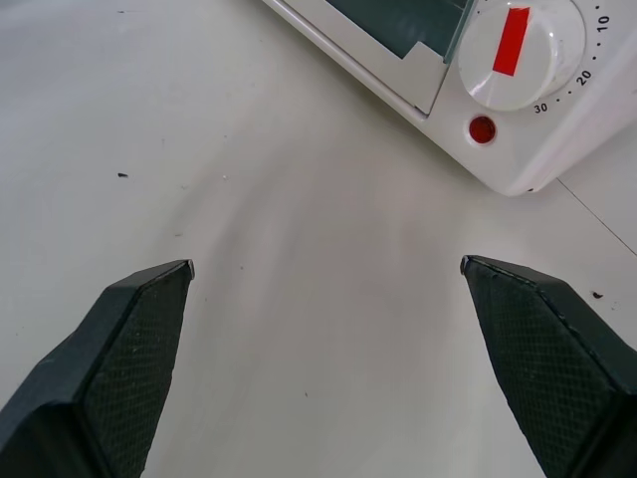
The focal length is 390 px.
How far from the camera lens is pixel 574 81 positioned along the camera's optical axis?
0.435 ft

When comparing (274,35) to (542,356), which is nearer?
(542,356)

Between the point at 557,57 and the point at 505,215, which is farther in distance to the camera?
the point at 505,215

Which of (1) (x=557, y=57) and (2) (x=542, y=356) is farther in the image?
(1) (x=557, y=57)

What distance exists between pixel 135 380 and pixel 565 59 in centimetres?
15.0

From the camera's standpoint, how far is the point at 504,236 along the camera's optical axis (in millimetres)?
183

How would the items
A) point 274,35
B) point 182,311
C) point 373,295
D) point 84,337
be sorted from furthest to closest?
1. point 274,35
2. point 373,295
3. point 182,311
4. point 84,337

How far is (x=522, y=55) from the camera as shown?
0.418 feet

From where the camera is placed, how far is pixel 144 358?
0.236 ft

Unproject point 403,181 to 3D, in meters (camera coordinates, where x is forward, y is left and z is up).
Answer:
(0.194, -0.044, 0.028)

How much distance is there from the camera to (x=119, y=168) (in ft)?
0.583

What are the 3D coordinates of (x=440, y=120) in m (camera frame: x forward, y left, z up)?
(0.172, -0.056, 0.052)

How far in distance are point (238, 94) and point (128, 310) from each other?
172 mm

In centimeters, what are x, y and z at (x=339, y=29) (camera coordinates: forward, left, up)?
(18.9, -1.3, 10.1)

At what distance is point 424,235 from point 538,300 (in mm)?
108

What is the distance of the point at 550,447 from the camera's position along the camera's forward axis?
0.067m

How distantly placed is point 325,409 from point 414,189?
0.113 meters

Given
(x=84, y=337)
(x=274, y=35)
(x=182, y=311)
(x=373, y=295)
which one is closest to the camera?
(x=84, y=337)

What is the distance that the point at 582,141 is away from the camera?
15.6 cm

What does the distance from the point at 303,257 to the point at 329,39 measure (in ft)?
0.375

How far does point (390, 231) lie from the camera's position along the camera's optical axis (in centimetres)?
17.8

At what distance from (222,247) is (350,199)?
0.063m

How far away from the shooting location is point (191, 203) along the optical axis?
17.4 centimetres
